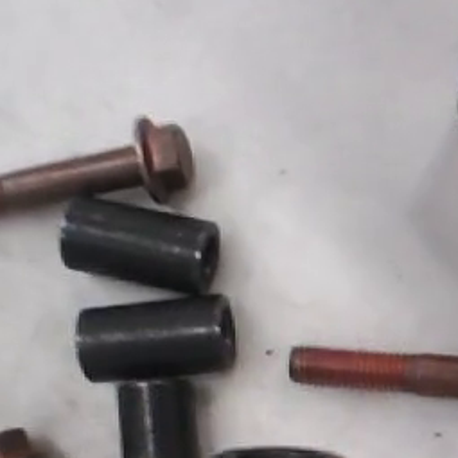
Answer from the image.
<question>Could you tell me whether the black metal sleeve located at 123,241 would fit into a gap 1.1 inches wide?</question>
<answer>Yes.</answer>
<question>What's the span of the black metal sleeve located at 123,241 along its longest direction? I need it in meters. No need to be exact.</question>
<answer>Somewhere around 0.04 meters.</answer>
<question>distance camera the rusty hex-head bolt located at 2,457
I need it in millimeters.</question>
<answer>About 200 millimeters.</answer>
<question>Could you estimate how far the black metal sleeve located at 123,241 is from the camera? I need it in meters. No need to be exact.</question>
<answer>About 0.20 meters.</answer>
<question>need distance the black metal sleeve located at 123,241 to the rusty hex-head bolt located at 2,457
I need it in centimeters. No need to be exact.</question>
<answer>Estimated: 6 centimeters.</answer>
